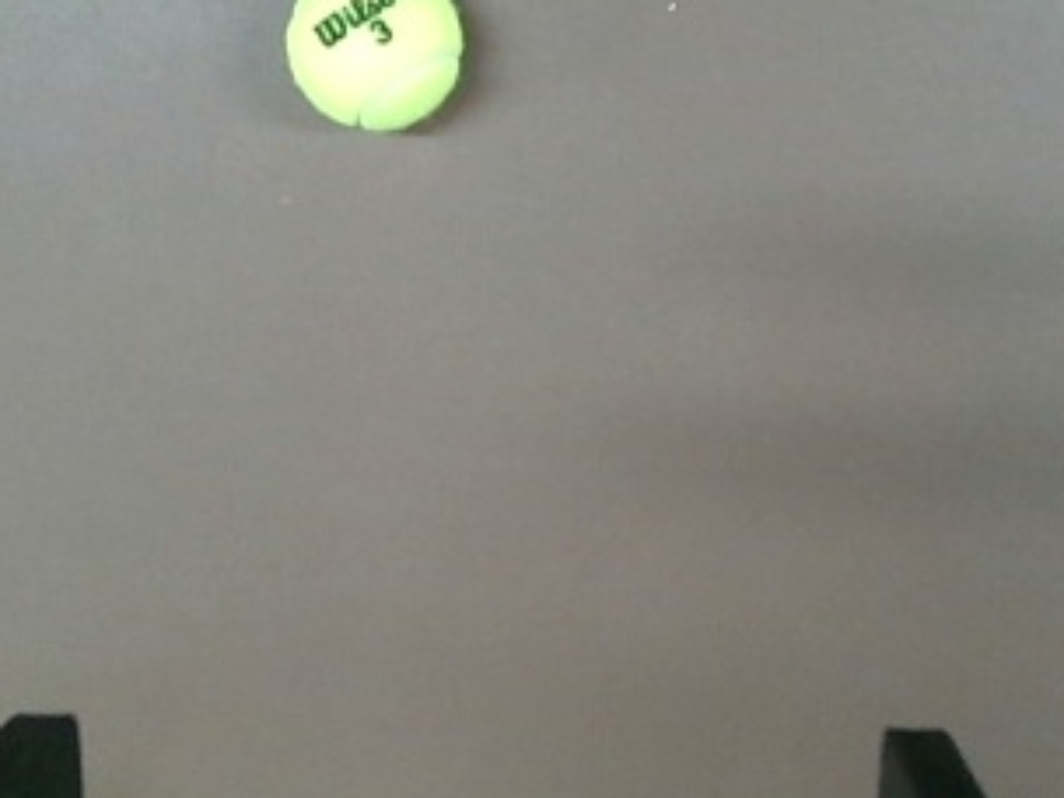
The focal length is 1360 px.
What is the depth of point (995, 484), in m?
0.607
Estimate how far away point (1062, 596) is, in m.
0.615
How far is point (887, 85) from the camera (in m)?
0.578
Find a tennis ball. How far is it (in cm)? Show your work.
Position in the image: (372, 40)
Endpoints: (288, 43), (460, 43)
Span in pixels = 460 - 288 = 172 px
True span ≈ 6.6 cm
Distance = focal length × true span / span in pixels = 1360 × 6.6 / 172 = 52.2 cm
